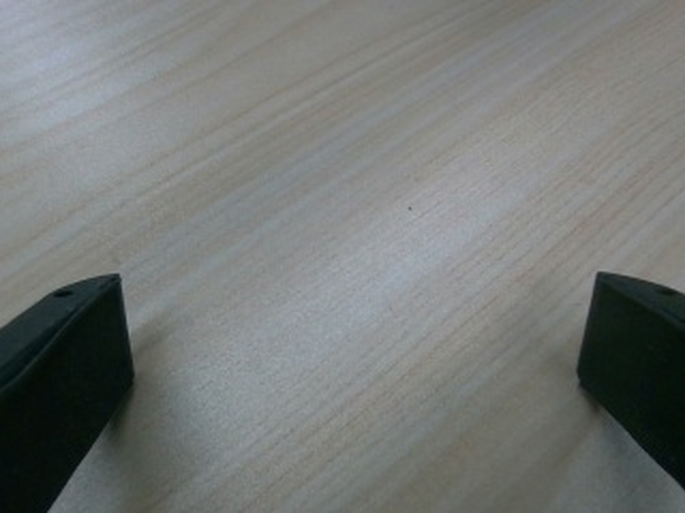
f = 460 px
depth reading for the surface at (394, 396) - 121 millimetres
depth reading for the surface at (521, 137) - 162 millimetres
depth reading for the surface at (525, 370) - 127 millimetres
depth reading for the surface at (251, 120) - 160 millimetres
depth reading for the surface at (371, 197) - 148 millimetres
